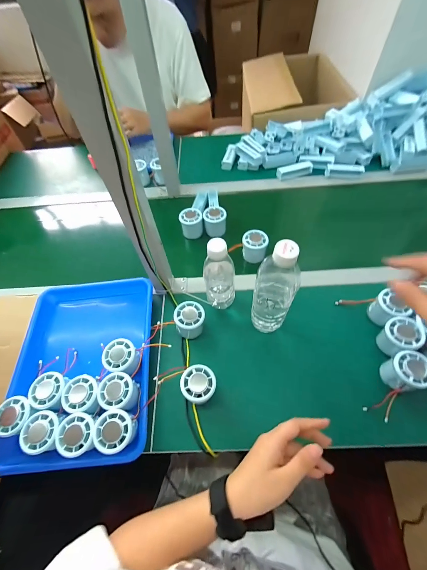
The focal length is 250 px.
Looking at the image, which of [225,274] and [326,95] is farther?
[326,95]

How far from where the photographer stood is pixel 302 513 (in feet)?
1.563

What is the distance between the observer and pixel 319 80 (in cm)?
110.1

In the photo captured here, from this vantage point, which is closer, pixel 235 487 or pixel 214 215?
pixel 235 487

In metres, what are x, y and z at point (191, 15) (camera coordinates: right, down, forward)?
(-0.138, -1.674, 1.550)

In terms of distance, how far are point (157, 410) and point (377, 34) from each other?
120.2 cm

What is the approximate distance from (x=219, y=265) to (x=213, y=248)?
8.8 cm

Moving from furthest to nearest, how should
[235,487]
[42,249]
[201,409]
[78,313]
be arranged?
[42,249] > [78,313] > [201,409] > [235,487]

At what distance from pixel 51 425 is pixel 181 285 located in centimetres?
33.4

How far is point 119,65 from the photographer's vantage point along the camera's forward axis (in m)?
0.791

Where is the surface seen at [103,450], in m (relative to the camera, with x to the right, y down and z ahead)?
(-0.158, 0.237, 0.352)

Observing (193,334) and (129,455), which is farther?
(193,334)

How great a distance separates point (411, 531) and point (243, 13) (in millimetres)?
2884

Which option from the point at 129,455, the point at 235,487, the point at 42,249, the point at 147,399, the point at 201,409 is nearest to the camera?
the point at 235,487

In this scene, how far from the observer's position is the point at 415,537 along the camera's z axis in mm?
420

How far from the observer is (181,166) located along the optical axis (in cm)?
95.8

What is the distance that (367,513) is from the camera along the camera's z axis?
0.550 m

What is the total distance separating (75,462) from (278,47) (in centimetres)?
280.1

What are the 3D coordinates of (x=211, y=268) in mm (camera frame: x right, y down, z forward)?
(-5, -32, 492)

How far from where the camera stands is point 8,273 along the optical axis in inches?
44.82

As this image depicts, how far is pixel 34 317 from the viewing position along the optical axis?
50.4 centimetres

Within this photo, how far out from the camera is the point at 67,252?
4.456 feet

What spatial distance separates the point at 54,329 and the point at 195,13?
2.090 metres
